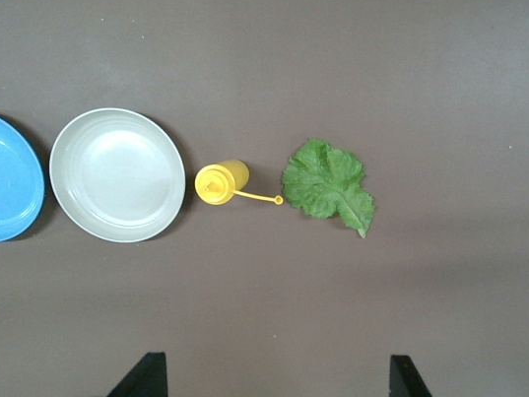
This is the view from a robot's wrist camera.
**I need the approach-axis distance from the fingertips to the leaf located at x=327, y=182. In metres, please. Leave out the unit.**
0.426

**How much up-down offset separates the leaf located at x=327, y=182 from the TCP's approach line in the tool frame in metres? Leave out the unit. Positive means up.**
0.075

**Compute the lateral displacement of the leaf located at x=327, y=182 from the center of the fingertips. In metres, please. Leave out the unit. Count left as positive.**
-0.046

